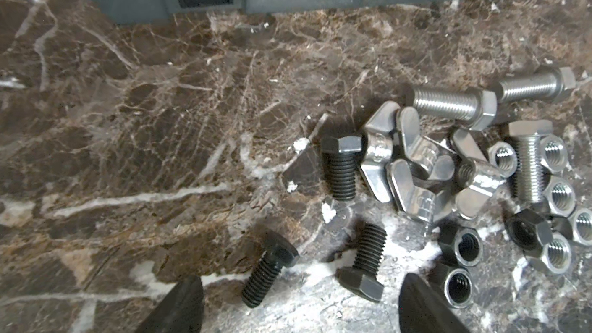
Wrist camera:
(1) Considering only horizontal position, should the silver screw located at [552, 82] be moved right or left to be centred in the frame?
Solution: Left.
(2) Does 7.6 cm of forward motion overshoot the silver screw located at [552, 82], in terms of where the gripper's fingertips end up?
Solution: No.
(3) Horizontal position check: is the black screw located at [281, 254] right or left of the silver screw located at [552, 82] in the image?
Solution: Left.
(4) Please state whether the silver screw located at [552, 82] is down or up from the black screw located at [281, 254] in the image frame.
Solution: Up.
